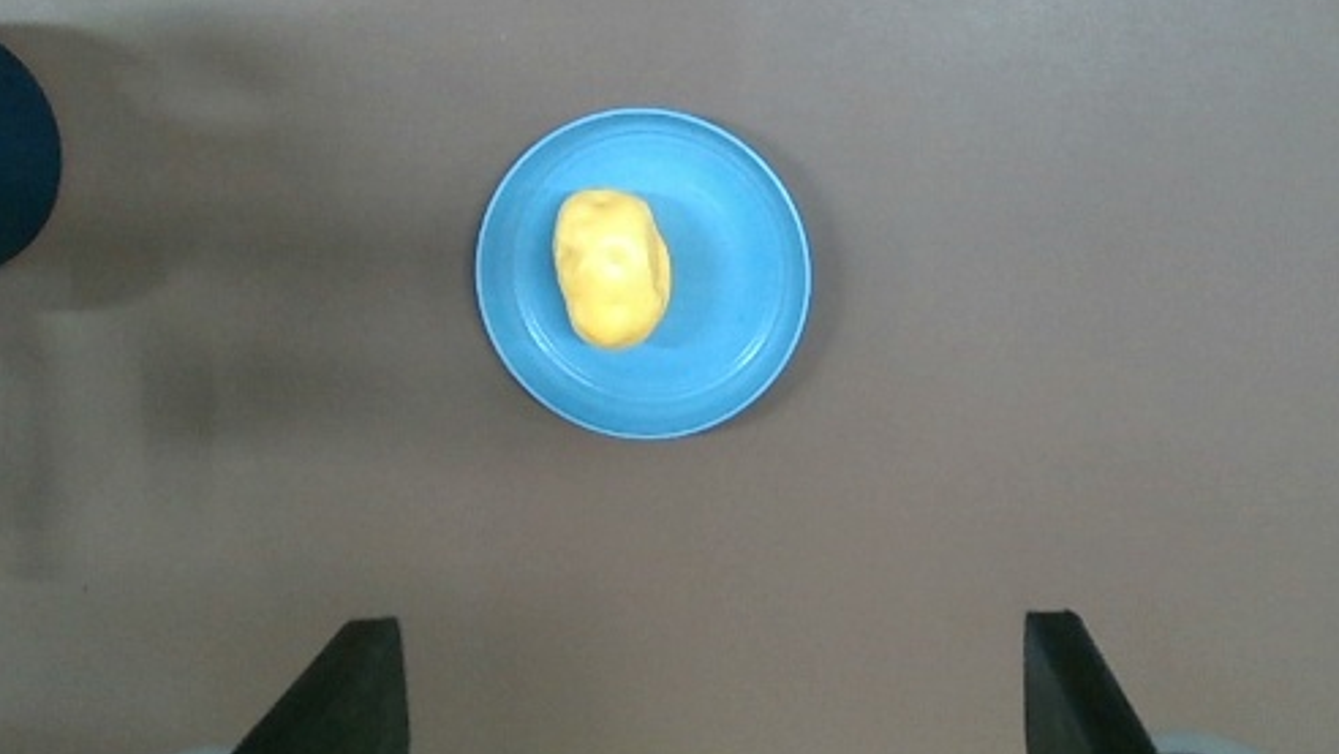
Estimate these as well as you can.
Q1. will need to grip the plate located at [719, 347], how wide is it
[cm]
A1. About 20.0 cm.

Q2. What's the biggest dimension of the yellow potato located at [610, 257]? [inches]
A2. I'd put the yellow potato located at [610, 257] at 3.5 in.

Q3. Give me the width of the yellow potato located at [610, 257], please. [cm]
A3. 6.1 cm or so.

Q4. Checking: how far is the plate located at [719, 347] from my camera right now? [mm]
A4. About 642 mm from the camera.

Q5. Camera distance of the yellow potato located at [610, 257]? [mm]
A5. The yellow potato located at [610, 257] sits about 583 mm away.

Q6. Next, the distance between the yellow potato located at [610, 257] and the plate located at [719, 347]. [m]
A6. Best guess: 0.099 m.

